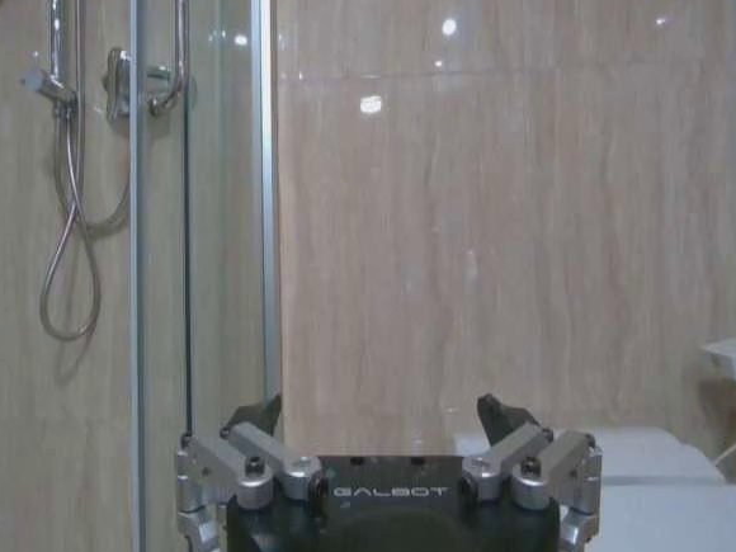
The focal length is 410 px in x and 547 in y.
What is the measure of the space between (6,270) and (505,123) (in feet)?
3.86

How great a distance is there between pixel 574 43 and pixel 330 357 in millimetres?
767

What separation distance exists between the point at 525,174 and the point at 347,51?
463mm

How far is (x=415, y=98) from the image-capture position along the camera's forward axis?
94.6 cm

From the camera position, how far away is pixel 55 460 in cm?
92.7

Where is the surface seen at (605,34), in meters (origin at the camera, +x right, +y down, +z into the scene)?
(0.536, -0.409, 0.926)

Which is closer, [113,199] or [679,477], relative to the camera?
[679,477]

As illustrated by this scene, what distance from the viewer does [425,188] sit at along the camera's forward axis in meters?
0.92

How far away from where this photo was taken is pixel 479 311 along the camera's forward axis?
900 millimetres

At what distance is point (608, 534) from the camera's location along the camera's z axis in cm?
53.6

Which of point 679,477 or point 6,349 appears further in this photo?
point 6,349

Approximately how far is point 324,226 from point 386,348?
0.25m

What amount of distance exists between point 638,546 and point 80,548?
109.8 centimetres

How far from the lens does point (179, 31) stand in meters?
0.55

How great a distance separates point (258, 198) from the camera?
89.5 cm

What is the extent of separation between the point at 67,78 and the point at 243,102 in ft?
1.41

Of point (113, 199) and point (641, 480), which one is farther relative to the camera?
point (113, 199)

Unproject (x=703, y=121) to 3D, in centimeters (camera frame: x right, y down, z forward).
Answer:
(73.7, -25.5, 90.2)

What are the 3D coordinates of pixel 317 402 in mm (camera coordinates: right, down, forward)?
(-115, 214, 919)

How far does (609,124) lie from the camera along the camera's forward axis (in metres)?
0.90

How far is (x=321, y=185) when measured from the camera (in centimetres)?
95.4
